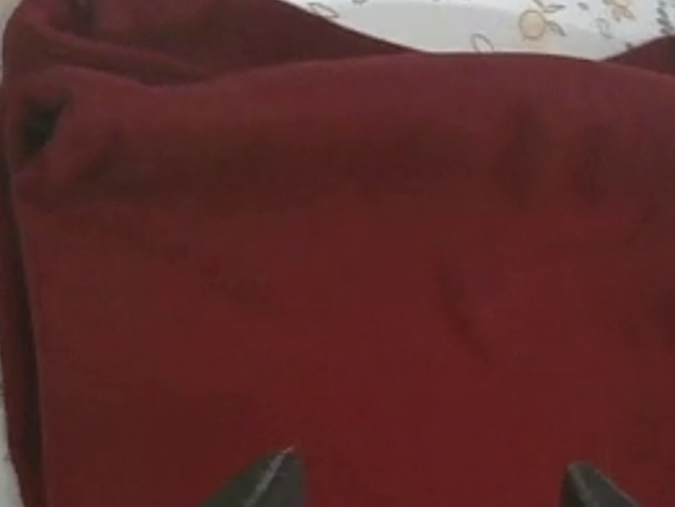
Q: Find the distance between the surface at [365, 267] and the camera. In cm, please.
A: About 24.3 cm.
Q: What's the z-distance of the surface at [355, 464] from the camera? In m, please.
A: About 0.251 m.
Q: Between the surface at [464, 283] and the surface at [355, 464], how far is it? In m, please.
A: About 0.053 m.
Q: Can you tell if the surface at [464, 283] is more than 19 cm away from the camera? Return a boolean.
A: True
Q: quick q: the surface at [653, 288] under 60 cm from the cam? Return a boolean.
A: True
